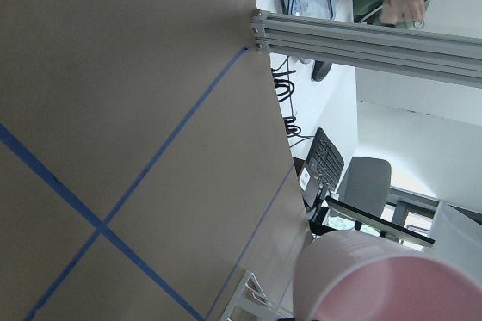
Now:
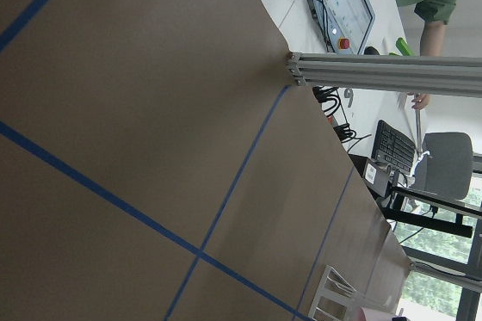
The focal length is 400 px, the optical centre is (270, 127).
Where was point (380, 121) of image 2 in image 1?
[319, 129]
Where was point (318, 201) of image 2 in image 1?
[251, 195]
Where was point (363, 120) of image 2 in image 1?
[307, 120]
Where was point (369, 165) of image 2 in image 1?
[305, 169]
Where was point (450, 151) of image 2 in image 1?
[371, 176]
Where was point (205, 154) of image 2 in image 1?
[135, 97]
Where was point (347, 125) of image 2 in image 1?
[292, 119]
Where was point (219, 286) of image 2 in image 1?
[121, 276]
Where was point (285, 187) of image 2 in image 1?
[221, 168]
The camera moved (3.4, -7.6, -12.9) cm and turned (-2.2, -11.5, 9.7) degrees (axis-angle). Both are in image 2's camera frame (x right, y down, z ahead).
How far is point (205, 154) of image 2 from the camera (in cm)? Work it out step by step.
In image 1: (135, 97)
Lens distortion: small
With the camera's turn undone = (135, 97) rotated by (2.2, 11.5, -9.7) degrees = (215, 99)
Shift in y = 99 - 154 = -55 px
Pixels from centre = 99 - 127 = -28 px
Depth = (focal length * move down - pixels from centre * move ahead) / shift = (400 * (-7.6) - (-28) * (-12.9)) / (-55) = (-3040 - 361.2) / (-55) = -3401.2 / (-55) = 61.8 cm
